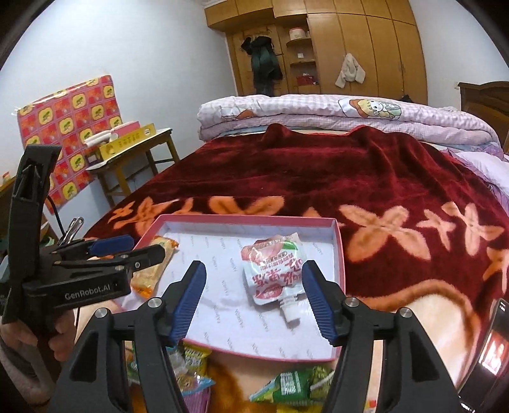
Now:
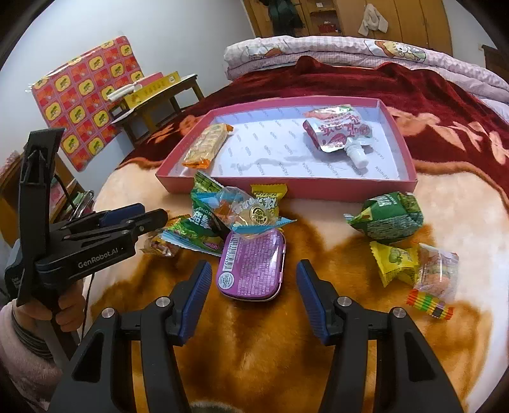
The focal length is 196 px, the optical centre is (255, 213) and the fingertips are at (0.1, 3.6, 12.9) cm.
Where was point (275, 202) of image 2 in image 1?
[200, 361]
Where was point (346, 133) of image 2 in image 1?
[282, 284]
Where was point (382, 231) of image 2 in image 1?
[286, 406]
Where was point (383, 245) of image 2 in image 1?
[288, 408]
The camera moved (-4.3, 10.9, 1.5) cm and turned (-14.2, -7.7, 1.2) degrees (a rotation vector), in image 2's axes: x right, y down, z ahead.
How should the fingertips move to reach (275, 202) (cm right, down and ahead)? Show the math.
In image 1: (200, 361)
Lens distortion: too large to triangulate
Depth by eye ≈ 15.8 cm
Right of the camera = (x - centre x) · depth / focal length = (275 - 255) · 15.8 / 196 = 1.6 cm
Down from the camera = (y - centre y) · depth / focal length = (202 - 213) · 15.8 / 196 = -0.9 cm
Offset = (right, down, depth) - fingertips = (1.6, -0.9, 15.8) - (0.1, 3.6, 12.9) = (1.5, -4.5, 2.9) cm
Between the fingers? no
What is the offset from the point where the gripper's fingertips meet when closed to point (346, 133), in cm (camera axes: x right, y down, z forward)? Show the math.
In image 1: (282, 284)
Lens distortion: too large to triangulate
Depth by eye ≈ 18.3 cm
Right of the camera ≈ 9.8 cm
Down from the camera ≈ -8.6 cm
Offset = (right, down, depth) - fingertips = (9.8, -8.6, 18.3) - (0.1, 3.6, 12.9) = (9.7, -12.2, 5.4) cm
Between the fingers? no
